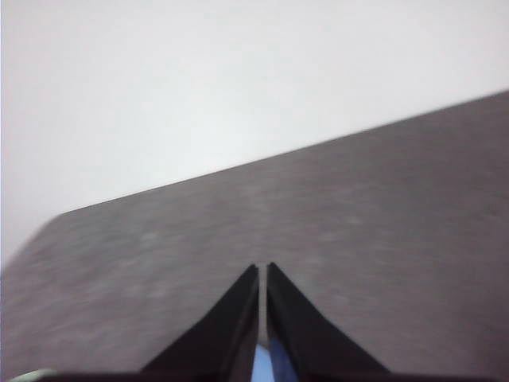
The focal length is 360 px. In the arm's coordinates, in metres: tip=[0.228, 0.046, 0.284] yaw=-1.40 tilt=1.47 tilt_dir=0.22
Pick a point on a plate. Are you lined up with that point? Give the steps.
Plate: at (262, 364)
Spot straight below the gripper: below the picture
Error right in the picture ≈ -0.105 m
Error up in the picture ≈ 0.158 m
Picture right, in the arm's axes = (cos(yaw), sin(yaw)) = (cos(-1.40), sin(-1.40)) = (0.170, -0.985)
Picture up, in the arm's axes = (-sin(yaw), cos(yaw)) = (0.985, 0.170)
Move = error right · picture right + error up · picture up = -0.105 · (0.170, -0.985) + 0.158 · (0.985, 0.170) = (0.138, 0.130) m
Target = tip + move = (0.228, 0.046) + (0.138, 0.130) = (0.366, 0.176) m
Length of the move = √(0.138² + 0.130²) = 0.190 m
Lined up (within 0.02 m)? 0.190 ≥ 0.02, so no
